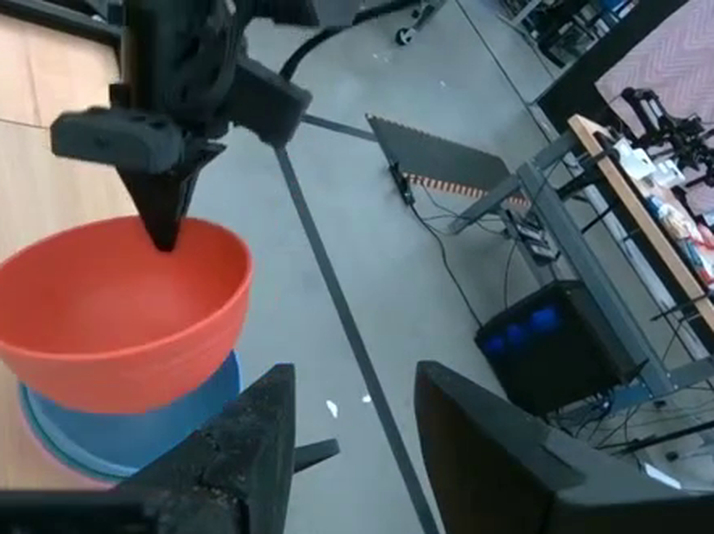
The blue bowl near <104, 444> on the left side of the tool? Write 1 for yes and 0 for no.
1
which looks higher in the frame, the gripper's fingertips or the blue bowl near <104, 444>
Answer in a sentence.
In the frame, the gripper's fingertips appear higher than the blue bowl near <104, 444>.
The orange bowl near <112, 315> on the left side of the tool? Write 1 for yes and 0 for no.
1
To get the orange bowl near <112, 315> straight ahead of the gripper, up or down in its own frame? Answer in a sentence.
In the end effector's frame, pointing straight at the orange bowl near <112, 315> requires the gripper to move down.
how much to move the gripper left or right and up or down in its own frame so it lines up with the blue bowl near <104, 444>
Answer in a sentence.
The alignment correction needed for the blue bowl near <104, 444> in the gripper's own frame is 5.5 inches to the left and 6.0 inches down.
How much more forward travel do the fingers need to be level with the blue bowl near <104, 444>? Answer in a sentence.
The approach-axis offset between the TCP and the blue bowl near <104, 444> is 7.3 inches.
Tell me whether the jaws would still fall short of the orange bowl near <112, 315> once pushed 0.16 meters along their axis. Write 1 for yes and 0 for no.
1
